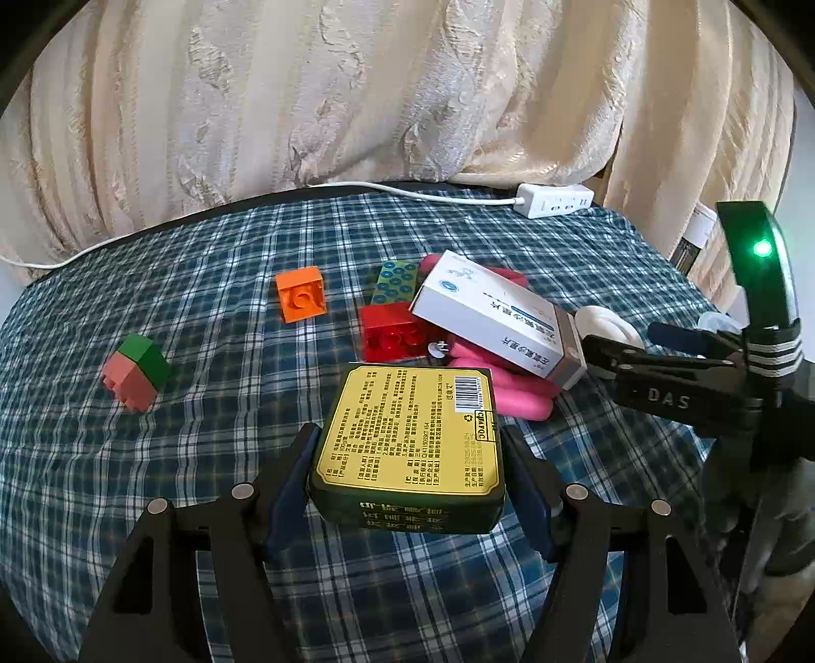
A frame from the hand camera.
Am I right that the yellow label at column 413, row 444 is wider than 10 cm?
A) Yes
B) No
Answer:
B) No
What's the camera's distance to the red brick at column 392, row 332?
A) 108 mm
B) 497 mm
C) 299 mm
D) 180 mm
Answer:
D) 180 mm
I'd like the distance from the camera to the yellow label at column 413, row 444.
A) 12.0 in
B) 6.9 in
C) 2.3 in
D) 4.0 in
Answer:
D) 4.0 in
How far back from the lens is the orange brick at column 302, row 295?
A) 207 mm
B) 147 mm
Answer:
A) 207 mm
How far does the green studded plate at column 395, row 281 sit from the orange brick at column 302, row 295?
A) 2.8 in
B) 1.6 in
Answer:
A) 2.8 in
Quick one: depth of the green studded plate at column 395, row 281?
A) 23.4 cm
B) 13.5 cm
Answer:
A) 23.4 cm
